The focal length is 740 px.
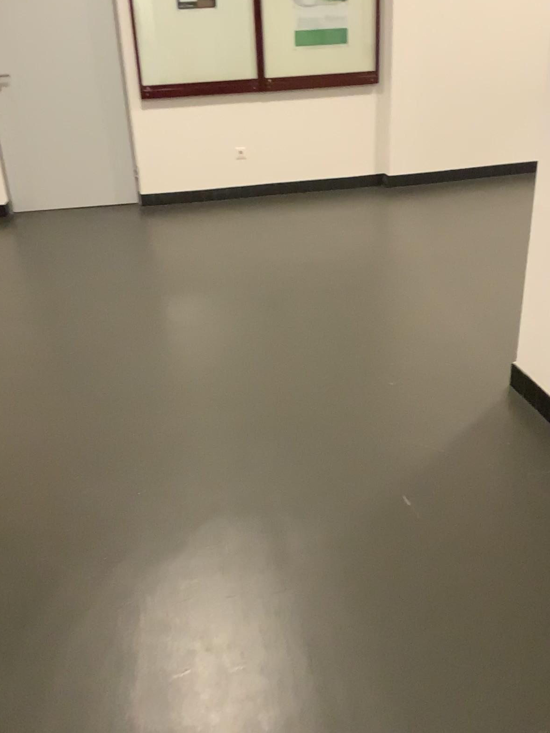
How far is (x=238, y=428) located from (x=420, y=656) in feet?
3.81

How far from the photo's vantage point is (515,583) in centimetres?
193

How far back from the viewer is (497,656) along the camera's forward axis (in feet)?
5.65

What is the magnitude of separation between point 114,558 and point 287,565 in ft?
1.60

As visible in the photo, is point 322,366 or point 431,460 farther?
point 322,366

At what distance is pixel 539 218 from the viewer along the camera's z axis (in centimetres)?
249

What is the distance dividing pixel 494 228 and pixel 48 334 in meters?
2.94

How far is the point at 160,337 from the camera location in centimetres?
349

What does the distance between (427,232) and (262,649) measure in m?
3.58

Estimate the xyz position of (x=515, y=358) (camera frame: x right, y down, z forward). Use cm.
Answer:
(90, -3, 277)

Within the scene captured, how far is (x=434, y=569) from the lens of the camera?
1994 mm

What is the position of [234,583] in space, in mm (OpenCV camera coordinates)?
(-108, 580, 1988)

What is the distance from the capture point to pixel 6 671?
175 centimetres

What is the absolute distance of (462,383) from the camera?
2927mm

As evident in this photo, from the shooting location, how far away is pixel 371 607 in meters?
1.88

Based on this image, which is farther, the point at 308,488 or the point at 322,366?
the point at 322,366

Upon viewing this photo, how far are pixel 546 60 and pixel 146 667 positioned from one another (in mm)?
2106

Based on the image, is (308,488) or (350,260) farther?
(350,260)

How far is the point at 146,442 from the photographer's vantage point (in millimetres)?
2637

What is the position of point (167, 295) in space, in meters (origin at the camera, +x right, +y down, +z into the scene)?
(-0.58, -0.39, 4.01)

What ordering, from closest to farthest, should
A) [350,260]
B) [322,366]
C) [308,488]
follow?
[308,488], [322,366], [350,260]

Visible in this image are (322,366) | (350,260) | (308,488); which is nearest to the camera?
(308,488)

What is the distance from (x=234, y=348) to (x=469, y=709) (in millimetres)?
2005
